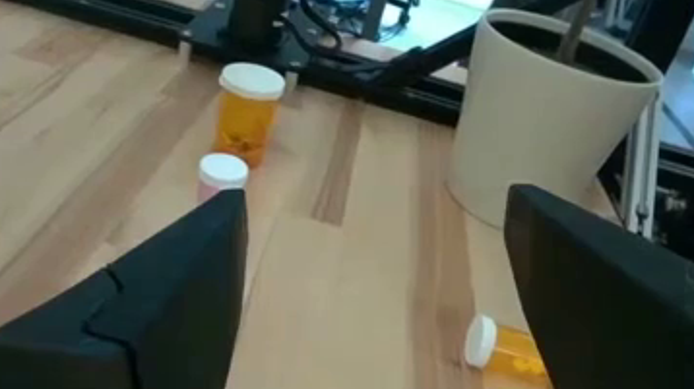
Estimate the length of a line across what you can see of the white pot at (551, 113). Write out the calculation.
Real size ~ 10.8 cm
Edge pixels: (464, 107), (616, 145)
Size in pixels = sqrt((616 - 464)**2 + (145 - 107)**2) = 157 px
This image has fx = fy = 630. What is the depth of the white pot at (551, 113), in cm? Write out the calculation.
Distance = focal length * real size / size in pixels = 630 * 10.8 / 157 = 43.3 cm
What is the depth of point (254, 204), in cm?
42.4
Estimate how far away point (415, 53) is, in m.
0.610
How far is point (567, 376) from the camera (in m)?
0.086
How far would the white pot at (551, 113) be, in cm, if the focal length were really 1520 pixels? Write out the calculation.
Distance = focal length * real size / size in pixels = 1520 * 10.8 / 157 = 104.6 cm
